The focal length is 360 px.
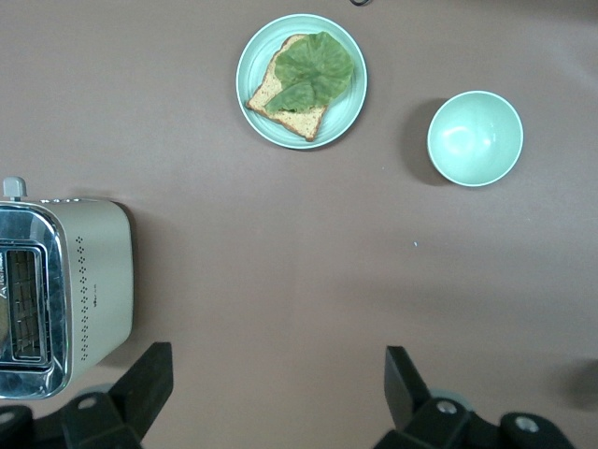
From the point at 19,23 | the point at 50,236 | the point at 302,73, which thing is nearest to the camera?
the point at 50,236

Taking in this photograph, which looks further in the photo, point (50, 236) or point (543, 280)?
point (543, 280)

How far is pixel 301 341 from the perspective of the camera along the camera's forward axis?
24.06 inches

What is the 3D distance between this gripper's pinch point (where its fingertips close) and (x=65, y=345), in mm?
418

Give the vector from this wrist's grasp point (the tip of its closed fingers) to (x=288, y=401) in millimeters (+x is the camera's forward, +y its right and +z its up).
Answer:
(459, -13, -237)

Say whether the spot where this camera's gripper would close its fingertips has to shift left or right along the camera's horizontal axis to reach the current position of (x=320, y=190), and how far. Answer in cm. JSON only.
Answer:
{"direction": "right", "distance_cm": 4.1}

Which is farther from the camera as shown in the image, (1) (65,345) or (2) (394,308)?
(2) (394,308)

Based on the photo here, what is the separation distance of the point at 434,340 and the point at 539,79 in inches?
17.38

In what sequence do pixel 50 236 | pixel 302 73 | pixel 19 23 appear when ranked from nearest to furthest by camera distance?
1. pixel 50 236
2. pixel 302 73
3. pixel 19 23

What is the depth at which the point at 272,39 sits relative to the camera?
0.552 meters

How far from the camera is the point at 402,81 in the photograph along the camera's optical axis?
0.561 metres

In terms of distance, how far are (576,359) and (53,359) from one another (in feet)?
2.571

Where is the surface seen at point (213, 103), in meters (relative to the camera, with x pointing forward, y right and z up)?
(0.577, -0.141, 0.200)

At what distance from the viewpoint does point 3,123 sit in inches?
23.45

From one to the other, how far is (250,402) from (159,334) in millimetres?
198

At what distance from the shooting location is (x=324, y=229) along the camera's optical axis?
0.590 m

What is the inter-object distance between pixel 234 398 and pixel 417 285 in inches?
14.49

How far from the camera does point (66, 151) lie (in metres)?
0.596

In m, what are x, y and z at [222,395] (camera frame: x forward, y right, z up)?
(0.628, -0.138, -0.290)

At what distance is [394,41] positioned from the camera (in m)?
0.555

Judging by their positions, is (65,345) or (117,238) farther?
(117,238)

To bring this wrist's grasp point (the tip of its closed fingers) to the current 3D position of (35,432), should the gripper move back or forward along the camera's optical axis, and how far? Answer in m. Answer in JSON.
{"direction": "back", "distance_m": 0.063}

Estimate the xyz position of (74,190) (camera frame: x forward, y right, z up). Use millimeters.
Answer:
(602, -381, 64)

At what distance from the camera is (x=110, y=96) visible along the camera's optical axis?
22.96 inches

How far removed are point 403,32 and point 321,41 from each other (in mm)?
130

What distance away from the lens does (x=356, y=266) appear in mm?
594

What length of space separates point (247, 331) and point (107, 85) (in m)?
0.464
